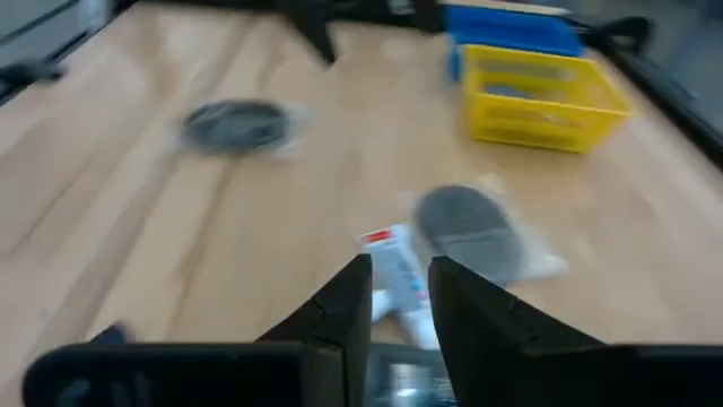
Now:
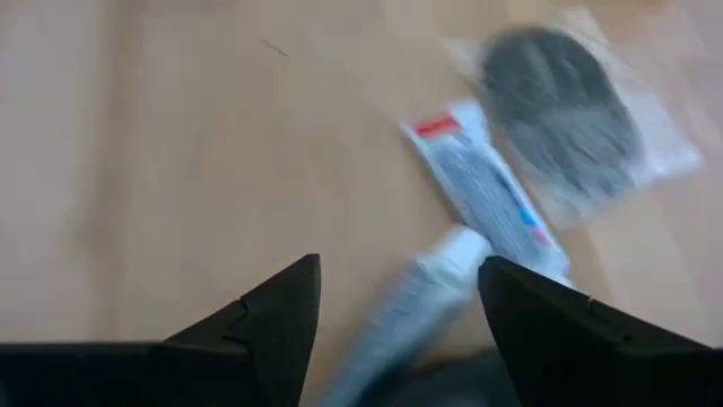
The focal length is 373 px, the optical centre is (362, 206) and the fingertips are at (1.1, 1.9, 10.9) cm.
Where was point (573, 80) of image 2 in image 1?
[478, 216]
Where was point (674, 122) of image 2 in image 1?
[551, 244]
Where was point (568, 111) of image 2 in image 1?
[473, 233]
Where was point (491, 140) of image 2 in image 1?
[412, 246]
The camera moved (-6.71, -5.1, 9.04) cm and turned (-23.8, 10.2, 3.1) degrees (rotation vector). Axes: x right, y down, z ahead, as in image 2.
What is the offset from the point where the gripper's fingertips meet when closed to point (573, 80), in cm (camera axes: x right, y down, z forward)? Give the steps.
Same point in image 1: (478, 216)
Lens distortion: small
Without the rotation = (478, 216) rotated by (23.8, -10.2, -3.1) degrees = (410, 51)
Disparity in x = 410 − 573 = -163 px
Pixels from centre = 410 − 362 = 48 px
Depth = (focal length × move right − pixels from centre × move ahead) / disparity = (373 × (-6.71) − 48 × 9.04) / (-163) = (-2502.83 − 433.92) / (-163) = -2936.75 / (-163) = 18.0 cm
Right of the camera = (x − centre x) × depth / focal length = (573 − 362) × 18.0 / 373 = 10.2 cm
Down from the camera = (y − centre y) × depth / focal length = (80 − 206) × 18.0 / 373 = -6.1 cm
Offset = (right, down, depth) − fingertips = (10.2, -6.1, 18.0) − (1.1, 1.9, 10.9) = (9.1, -8.0, 7.1) cm
Would the fingertips close on that exact spot? no
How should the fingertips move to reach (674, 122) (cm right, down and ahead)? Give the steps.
Same point in image 1: (551, 244)
Lens distortion: small
Without the rotation = (551, 244) rotated by (23.8, -10.2, -3.1) degrees = (478, 79)
Disparity in x = 478 − 674 = -196 px
Pixels from centre = 478 − 362 = 116 px
Depth = (focal length × move right − pixels from centre × move ahead) / disparity = (373 × (-6.71) − 116 × 9.04) / (-196) = (-2502.83 − 1048.64) / (-196) = -3551.47 / (-196) = 18.1 cm
Right of the camera ≈ 15.4 cm
Down from the camera ≈ -4.1 cm
Offset = (right, down, depth) − fingertips = (15.4, -4.1, 18.1) − (1.1, 1.9, 10.9) = (14.3, -6.0, 7.2) cm
Would the fingertips close on that exact spot? no
